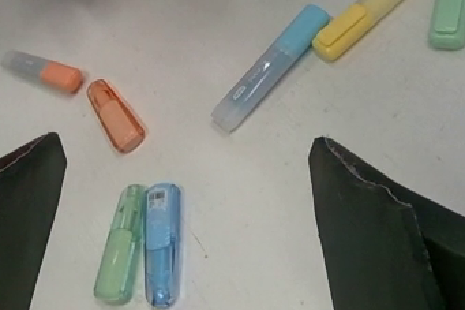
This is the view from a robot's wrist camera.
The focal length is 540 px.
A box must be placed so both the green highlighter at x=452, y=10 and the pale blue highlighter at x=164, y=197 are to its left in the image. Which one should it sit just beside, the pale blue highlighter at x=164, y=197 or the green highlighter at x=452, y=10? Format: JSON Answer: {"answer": "the green highlighter"}
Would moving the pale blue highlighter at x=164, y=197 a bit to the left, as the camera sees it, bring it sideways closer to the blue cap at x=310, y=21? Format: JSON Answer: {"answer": "no"}
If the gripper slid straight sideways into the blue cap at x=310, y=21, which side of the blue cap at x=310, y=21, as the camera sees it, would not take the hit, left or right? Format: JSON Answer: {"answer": "right"}
